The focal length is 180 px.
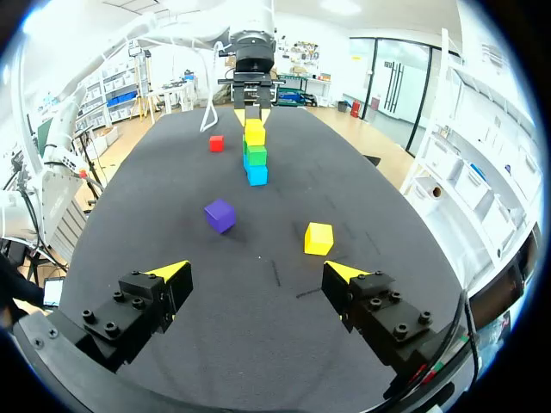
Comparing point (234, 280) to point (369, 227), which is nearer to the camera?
point (234, 280)

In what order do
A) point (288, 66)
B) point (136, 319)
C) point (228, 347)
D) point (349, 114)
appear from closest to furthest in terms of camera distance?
point (136, 319), point (228, 347), point (288, 66), point (349, 114)

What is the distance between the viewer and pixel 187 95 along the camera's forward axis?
2.564 metres

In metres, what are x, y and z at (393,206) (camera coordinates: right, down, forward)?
(0.263, 0.011, 0.302)

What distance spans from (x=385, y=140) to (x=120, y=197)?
143.28 inches

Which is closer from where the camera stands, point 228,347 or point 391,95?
point 228,347

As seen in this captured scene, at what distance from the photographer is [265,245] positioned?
9.08 inches

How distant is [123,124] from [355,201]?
4.631 metres

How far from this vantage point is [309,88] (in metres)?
3.713

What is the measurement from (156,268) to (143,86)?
4.575 metres

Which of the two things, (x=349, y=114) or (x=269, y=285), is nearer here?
(x=269, y=285)

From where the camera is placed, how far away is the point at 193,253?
0.214 meters

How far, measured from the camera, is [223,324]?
0.151 meters

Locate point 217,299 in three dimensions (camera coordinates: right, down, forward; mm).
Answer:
(-51, 108, 172)

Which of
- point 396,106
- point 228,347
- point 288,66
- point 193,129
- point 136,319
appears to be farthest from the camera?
point 288,66

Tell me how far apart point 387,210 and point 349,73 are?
497.6cm

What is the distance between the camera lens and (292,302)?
6.88 inches

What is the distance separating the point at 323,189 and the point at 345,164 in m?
0.135

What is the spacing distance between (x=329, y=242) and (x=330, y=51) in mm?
5024

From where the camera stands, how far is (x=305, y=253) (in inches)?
8.81

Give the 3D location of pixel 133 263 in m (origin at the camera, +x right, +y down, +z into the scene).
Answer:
(-0.175, 0.085, 0.188)

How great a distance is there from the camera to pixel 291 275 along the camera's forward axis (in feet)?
0.655

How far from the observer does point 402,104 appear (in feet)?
8.203
